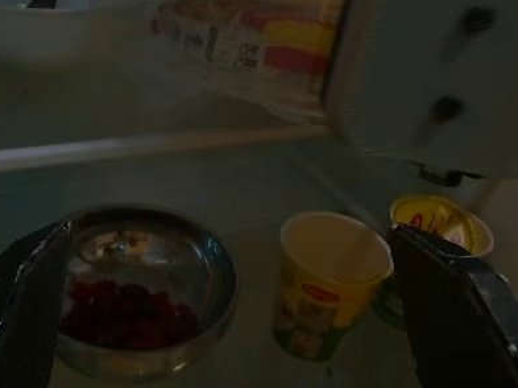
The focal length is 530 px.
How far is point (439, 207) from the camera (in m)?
0.46
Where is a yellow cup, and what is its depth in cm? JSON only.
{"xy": [331, 280], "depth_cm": 37.4}
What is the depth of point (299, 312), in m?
0.40
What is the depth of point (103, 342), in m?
0.38
